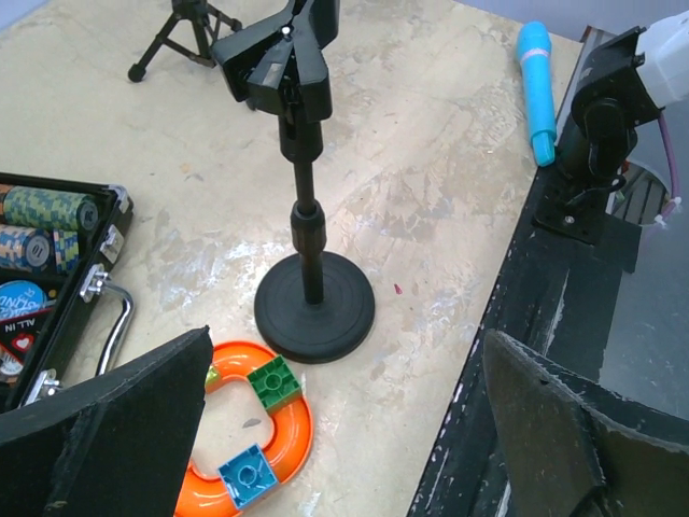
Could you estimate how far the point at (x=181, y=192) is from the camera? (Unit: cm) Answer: 50.1 centimeters
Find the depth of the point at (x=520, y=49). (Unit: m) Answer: 0.608 meters
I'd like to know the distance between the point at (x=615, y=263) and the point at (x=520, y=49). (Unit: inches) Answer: 12.9 inches
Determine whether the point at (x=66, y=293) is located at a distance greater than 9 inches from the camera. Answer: yes
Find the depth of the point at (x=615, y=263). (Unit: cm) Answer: 45.5 centimeters
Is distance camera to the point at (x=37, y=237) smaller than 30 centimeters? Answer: no
